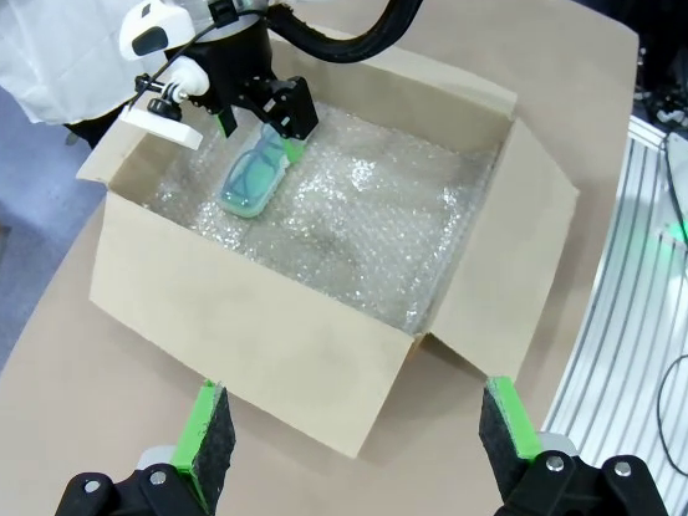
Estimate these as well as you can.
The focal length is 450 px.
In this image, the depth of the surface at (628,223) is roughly 652 mm.
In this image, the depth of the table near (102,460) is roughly 415 mm.
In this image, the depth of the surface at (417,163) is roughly 518 mm.
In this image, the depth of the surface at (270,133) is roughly 513 mm.
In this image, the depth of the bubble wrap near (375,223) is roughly 494 mm.
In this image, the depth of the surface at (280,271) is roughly 479 mm.
